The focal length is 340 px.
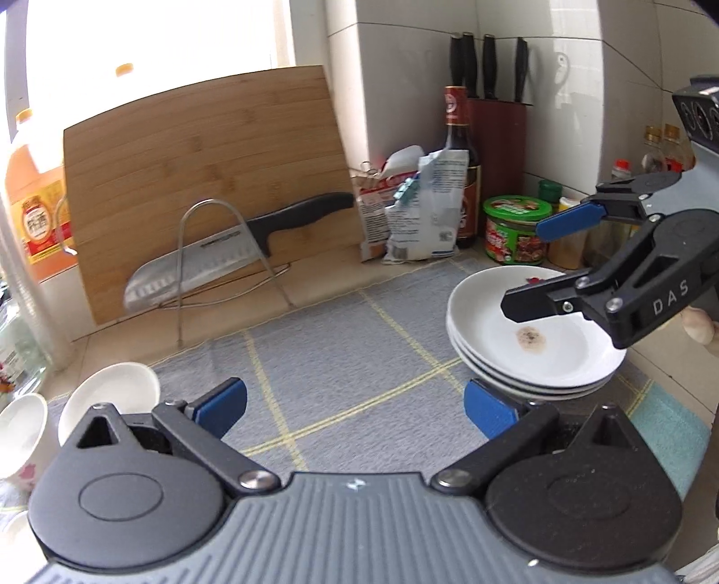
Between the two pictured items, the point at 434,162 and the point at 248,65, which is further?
the point at 248,65

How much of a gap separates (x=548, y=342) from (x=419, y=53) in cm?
45.9

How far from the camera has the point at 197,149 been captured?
32.3 centimetres

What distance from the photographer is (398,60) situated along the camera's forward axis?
16.24 inches

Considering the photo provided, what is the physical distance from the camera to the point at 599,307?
0.383 feet

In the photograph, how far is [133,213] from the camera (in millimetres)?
304

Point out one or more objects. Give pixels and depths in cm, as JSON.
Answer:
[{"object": "green-lidded jar", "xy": [517, 229], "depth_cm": 40.2}, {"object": "sauce bottle", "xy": [470, 201], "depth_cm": 44.7}, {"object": "grey mat", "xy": [342, 360], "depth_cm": 31.9}, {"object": "bamboo cutting board", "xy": [202, 189], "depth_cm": 33.3}, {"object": "knife", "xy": [247, 244], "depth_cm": 35.2}]

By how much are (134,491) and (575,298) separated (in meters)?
0.172

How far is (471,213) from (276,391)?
361 millimetres

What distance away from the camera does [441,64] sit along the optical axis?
1.434ft

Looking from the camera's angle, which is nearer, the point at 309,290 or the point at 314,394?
the point at 314,394

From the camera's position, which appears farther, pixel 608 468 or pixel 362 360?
pixel 362 360

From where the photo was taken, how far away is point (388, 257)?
46.9cm

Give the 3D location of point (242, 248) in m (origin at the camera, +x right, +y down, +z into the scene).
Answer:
(-0.124, -0.058, 0.352)

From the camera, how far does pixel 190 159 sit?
0.322 m

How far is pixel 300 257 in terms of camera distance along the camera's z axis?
392 millimetres

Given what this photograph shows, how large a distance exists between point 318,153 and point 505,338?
0.296 metres

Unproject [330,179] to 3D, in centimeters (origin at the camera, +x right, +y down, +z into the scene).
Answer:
(-3.1, -14.9, 38.9)
